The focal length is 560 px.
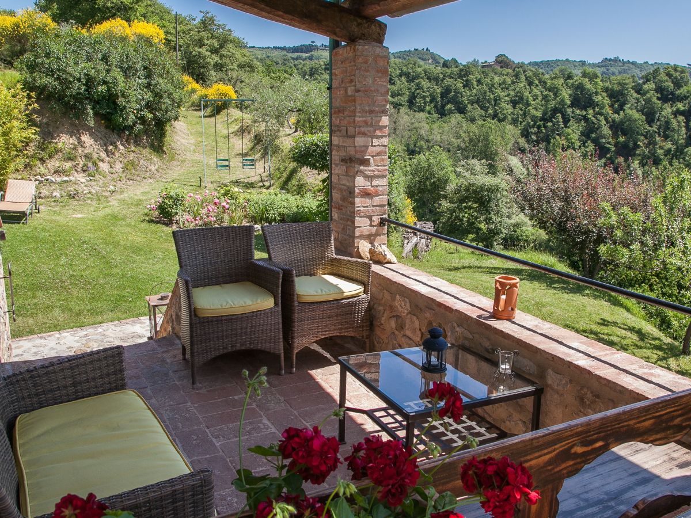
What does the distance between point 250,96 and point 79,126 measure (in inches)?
242

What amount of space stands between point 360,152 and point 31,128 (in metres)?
10.2

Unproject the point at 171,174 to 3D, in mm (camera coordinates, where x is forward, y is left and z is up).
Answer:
(13906, 4305, 2099)

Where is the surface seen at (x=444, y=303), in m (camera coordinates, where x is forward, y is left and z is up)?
(3.34, -0.59, -0.27)

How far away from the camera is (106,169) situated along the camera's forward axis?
12.8m

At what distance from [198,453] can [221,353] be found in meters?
0.85

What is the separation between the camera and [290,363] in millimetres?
3764

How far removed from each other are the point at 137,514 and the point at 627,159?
23.5m

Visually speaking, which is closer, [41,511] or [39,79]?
[41,511]

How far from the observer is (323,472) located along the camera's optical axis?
2.73ft

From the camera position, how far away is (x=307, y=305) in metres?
3.71

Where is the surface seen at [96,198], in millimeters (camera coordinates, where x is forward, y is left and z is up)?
(11992, 5308, 1282)

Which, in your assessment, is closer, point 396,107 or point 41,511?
point 41,511

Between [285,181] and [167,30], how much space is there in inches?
497

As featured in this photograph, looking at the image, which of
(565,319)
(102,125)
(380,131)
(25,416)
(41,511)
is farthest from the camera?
(102,125)

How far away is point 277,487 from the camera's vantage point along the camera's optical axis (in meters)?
0.88

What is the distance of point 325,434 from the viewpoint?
2959 millimetres

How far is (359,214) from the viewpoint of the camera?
4.28 m

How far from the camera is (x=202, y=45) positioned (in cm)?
2328

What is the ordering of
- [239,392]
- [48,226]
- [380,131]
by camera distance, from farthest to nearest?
[48,226] → [380,131] → [239,392]

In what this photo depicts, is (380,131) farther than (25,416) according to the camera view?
Yes

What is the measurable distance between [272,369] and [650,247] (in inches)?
301

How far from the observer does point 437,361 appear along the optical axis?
108 inches
